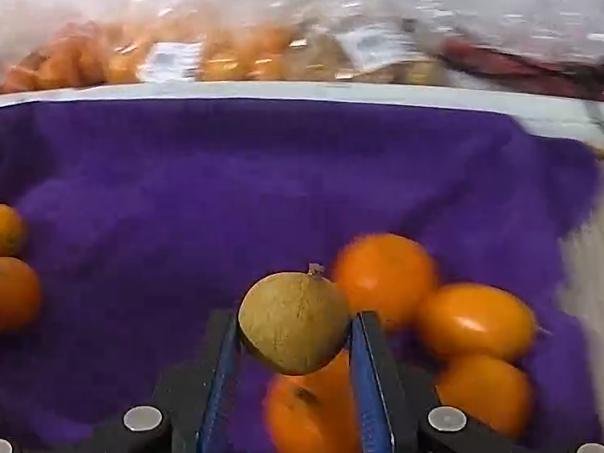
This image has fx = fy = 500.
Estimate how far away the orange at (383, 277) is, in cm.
19.6
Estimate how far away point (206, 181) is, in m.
0.279
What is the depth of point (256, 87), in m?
0.300
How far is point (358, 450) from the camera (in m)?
0.129
